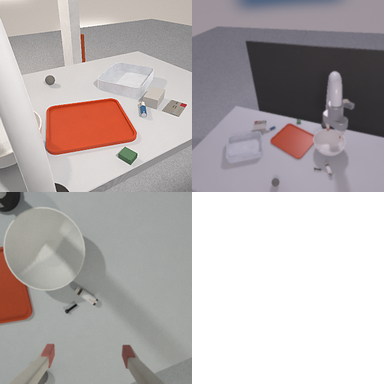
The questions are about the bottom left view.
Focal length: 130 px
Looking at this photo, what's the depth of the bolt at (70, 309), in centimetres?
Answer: Roughly 38.9 centimetres from the viewpoint.
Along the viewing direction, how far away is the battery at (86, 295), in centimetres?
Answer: I'd estimate 37.4 centimetres.
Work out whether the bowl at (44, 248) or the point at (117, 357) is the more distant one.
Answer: The point at (117, 357) sits farther back.
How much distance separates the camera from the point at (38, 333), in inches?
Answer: Maybe 16.0 inches.
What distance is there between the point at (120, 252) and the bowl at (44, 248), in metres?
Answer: ~0.212 metres
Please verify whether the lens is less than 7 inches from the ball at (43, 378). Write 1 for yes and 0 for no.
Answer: 0
